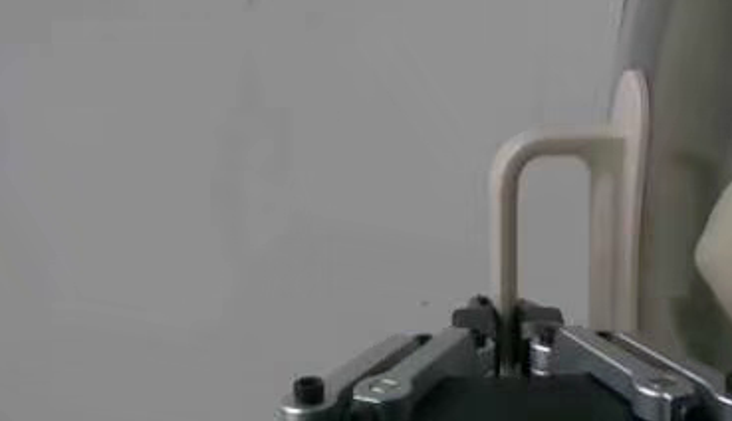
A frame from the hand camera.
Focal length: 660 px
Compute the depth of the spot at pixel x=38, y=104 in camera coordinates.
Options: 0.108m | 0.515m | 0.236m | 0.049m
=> 0.515m
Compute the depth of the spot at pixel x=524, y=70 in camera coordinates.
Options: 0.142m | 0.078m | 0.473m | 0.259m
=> 0.473m
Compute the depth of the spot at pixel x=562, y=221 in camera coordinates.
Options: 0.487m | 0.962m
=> 0.487m
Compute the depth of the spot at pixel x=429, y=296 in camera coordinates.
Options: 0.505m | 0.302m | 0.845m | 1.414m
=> 0.505m
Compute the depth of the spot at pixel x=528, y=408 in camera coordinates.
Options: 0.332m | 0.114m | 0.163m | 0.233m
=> 0.163m
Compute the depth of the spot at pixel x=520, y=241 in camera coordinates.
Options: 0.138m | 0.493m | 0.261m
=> 0.493m
